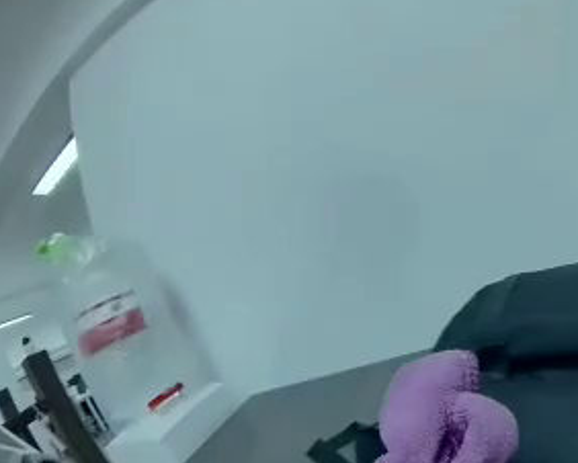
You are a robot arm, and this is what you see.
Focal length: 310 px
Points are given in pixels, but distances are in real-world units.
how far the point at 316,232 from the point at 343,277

About 13.1 cm

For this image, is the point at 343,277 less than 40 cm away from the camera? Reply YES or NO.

NO

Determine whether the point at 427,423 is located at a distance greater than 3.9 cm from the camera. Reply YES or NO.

YES

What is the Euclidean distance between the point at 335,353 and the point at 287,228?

About 35.0 cm

